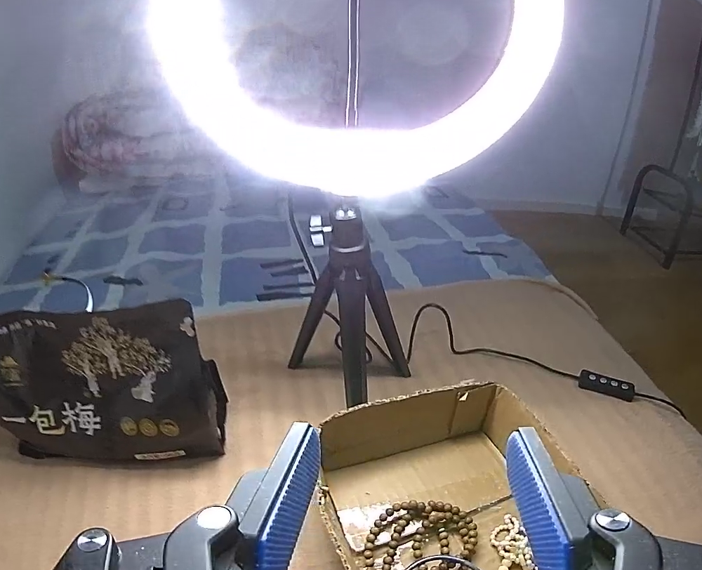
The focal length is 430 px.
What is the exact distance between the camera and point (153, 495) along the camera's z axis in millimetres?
301

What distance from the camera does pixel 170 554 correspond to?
2.52 inches

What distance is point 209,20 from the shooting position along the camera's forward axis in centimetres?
22.5

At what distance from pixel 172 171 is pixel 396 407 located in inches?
34.44

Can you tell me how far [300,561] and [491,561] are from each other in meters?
0.140

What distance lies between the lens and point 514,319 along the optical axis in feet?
1.741

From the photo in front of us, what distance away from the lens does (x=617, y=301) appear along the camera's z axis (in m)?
1.218

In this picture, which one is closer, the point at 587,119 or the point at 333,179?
the point at 333,179

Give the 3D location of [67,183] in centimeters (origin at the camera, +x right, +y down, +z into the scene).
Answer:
(-71.5, -26.6, 89.6)

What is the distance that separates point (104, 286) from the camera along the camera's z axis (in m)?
0.581

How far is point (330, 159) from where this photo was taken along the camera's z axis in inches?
11.08

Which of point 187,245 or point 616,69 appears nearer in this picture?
point 187,245

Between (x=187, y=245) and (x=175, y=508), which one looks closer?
(x=175, y=508)

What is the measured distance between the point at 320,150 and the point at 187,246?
48.6cm

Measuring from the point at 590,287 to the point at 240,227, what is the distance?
1126 millimetres

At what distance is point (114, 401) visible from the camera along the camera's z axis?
11.94 inches

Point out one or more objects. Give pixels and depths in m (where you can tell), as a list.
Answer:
- black tripod (349, 331): 0.339 m
- brown wooden bead string (415, 548)
- dark printed bag (93, 394): 0.301 m
- white beaded bracelet (514, 556)
- shallow cardboard box (408, 419): 0.335 m

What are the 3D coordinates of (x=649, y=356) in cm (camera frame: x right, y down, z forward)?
(82.4, 18.6, 98.3)
